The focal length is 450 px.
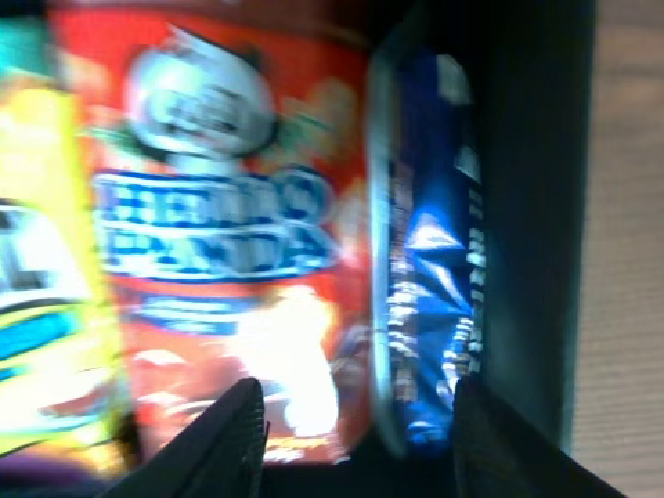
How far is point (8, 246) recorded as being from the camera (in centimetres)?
12.4

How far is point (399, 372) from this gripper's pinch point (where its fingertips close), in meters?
0.045

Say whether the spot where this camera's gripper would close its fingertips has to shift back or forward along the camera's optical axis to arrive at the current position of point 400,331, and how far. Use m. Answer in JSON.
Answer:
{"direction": "forward", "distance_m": 0.037}

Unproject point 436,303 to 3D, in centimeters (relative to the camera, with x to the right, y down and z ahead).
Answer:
(3.1, 1.6, 13.0)

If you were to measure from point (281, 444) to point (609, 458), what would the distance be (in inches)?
5.85

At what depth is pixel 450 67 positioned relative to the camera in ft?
0.361

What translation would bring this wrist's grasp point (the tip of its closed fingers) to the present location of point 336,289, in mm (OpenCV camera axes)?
(-3, -24, 22)

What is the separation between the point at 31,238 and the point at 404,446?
0.127 meters

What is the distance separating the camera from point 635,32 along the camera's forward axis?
0.137 meters

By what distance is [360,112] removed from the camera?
4.32 inches

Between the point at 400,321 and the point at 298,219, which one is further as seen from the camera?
the point at 400,321

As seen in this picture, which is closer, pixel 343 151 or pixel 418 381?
pixel 343 151

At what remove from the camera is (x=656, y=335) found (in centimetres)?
16.8

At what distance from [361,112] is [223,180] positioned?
0.122ft

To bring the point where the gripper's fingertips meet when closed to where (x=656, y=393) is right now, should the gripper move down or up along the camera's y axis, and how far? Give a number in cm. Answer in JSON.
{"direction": "down", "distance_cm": 2.5}

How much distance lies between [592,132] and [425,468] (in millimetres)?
126

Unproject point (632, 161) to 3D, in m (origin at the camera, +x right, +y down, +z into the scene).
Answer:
(0.104, -0.030, 0.149)

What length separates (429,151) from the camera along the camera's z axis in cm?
11.6

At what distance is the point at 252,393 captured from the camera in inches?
3.49

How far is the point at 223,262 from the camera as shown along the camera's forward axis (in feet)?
0.369

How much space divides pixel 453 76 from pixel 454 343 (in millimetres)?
77

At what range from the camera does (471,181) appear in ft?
0.397

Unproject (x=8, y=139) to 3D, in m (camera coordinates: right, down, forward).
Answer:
(-0.083, -0.028, 0.119)

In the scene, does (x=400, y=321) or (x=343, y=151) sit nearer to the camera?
(x=343, y=151)

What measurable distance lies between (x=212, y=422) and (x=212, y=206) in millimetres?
51
